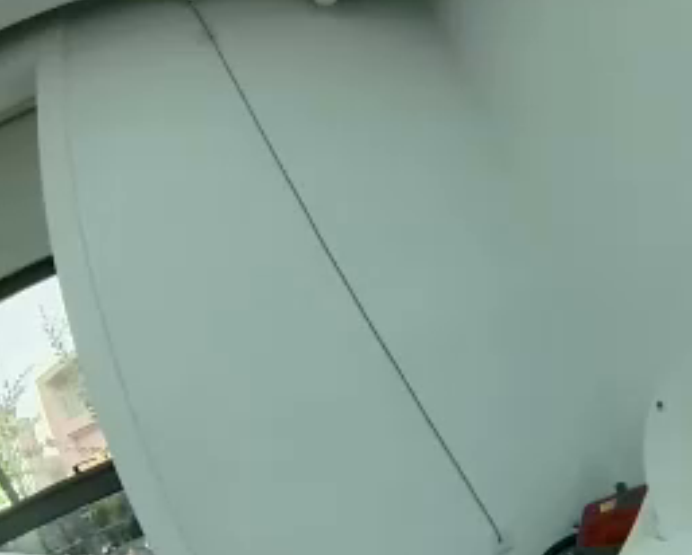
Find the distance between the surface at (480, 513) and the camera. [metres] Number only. 1.1
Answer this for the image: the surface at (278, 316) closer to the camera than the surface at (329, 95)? Yes.
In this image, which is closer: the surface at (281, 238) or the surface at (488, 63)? surface at (281, 238)
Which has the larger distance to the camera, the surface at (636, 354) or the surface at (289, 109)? surface at (289, 109)
